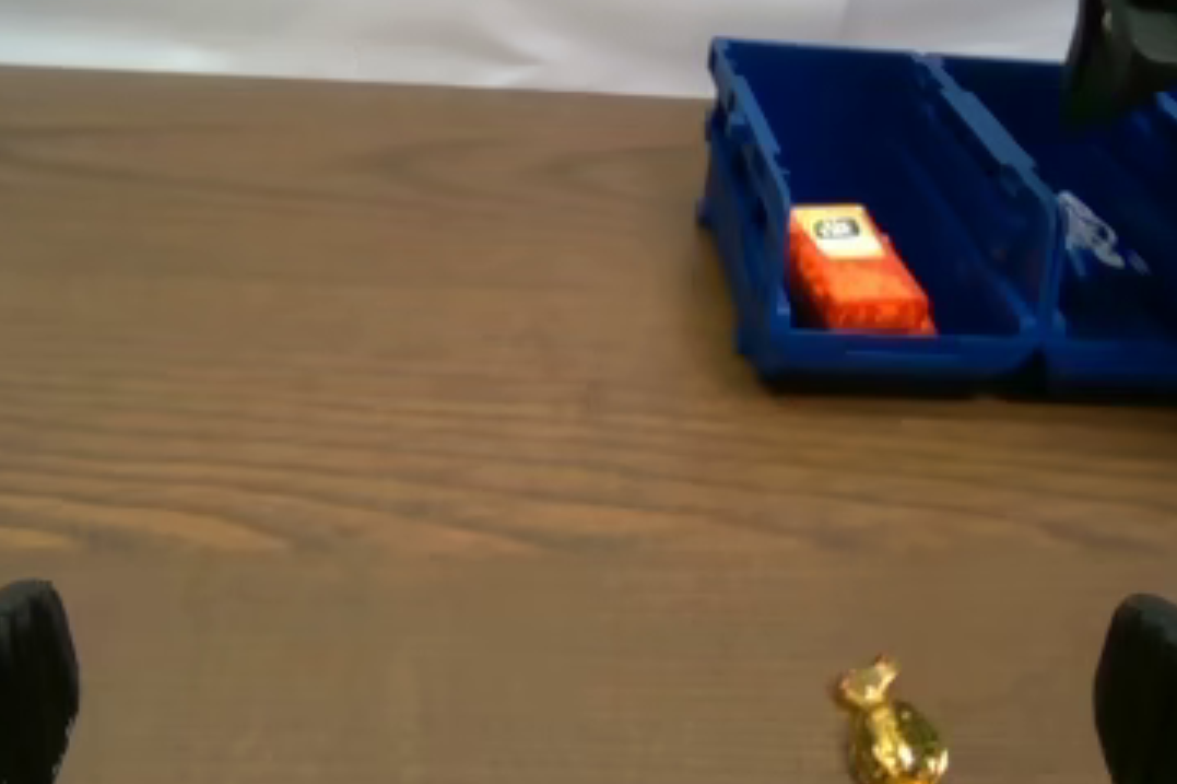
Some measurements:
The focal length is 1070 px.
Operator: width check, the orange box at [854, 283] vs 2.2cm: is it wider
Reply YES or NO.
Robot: YES
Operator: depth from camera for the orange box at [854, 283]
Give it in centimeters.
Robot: 38.2
